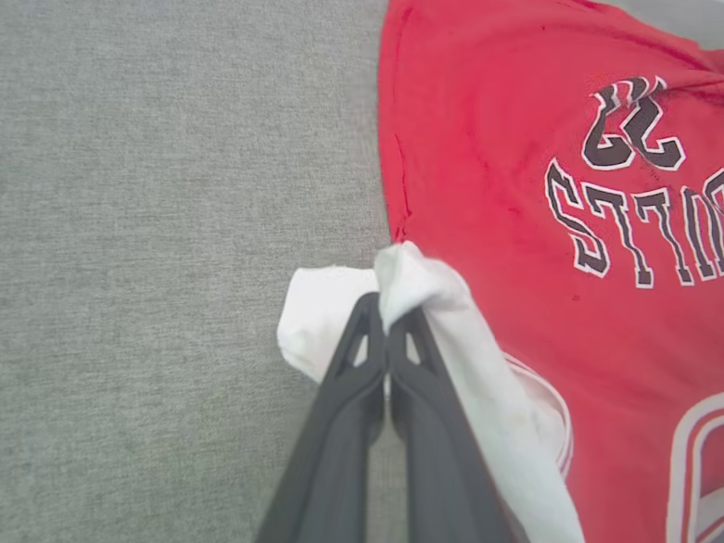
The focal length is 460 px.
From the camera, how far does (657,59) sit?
12.62 inches

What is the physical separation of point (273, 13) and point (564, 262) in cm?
22.1

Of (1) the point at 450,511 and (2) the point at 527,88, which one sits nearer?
(1) the point at 450,511

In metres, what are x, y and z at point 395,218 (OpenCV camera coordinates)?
(0.016, -0.026, 0.218)

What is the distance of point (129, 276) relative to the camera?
0.19 metres

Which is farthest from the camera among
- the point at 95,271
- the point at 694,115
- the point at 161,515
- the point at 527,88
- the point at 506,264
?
the point at 694,115

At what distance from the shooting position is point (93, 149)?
0.679 feet

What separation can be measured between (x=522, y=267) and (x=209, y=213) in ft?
0.49

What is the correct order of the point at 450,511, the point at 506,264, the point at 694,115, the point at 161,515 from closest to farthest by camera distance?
the point at 450,511, the point at 161,515, the point at 506,264, the point at 694,115

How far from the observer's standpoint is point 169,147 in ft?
0.70

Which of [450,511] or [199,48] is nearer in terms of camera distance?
[450,511]

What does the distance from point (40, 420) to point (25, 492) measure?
23 millimetres

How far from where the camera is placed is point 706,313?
23.5 centimetres

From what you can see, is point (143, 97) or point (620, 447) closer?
point (620, 447)

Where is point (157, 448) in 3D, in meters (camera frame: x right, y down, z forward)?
(-0.073, 0.063, 0.166)

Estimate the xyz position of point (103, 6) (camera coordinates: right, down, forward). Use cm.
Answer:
(-13.9, -14.3, 25.0)

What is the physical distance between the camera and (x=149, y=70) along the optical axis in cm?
23.3

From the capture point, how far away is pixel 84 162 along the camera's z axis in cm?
20.3

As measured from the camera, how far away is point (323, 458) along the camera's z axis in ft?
0.21

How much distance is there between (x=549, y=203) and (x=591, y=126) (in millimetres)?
78

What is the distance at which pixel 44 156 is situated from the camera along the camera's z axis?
20.2 centimetres

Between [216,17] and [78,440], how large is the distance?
0.742ft

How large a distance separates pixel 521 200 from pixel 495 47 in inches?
4.59
